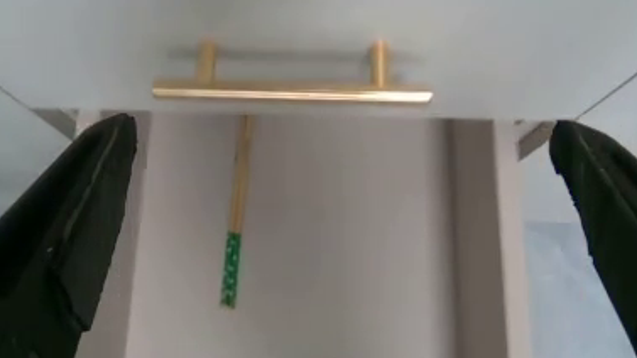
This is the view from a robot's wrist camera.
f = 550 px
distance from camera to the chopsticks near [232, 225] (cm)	57.0
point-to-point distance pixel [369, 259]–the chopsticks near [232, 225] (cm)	14.5
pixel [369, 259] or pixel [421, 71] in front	pixel [421, 71]
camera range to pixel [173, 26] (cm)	29.6
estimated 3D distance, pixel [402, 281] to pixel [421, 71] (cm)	27.1
